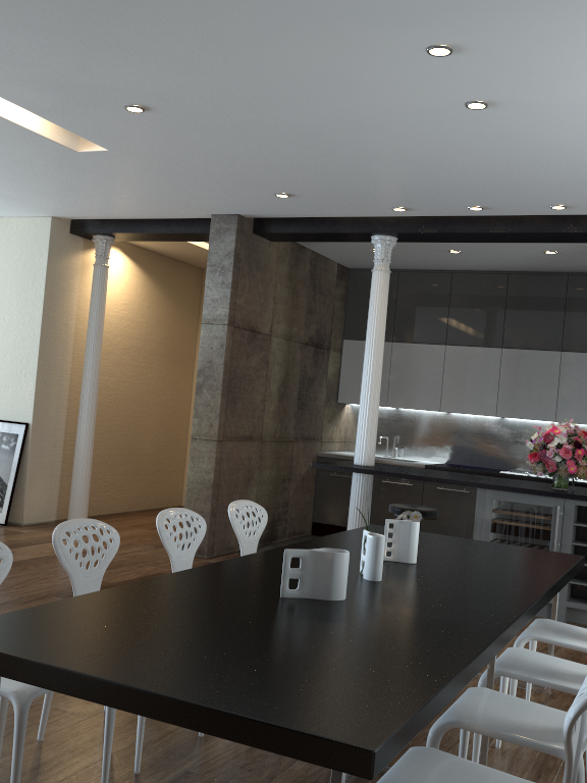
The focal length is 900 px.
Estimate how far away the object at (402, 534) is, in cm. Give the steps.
Endpoints: (407, 510), (402, 563)
Real span ≈ 23.8 cm
Apparent span = √((407 - 402)² + (563 - 510)²) = 53 px
Depth = focal length × real span / apparent span = 900 × 23.8 / 53 = 404.2 cm
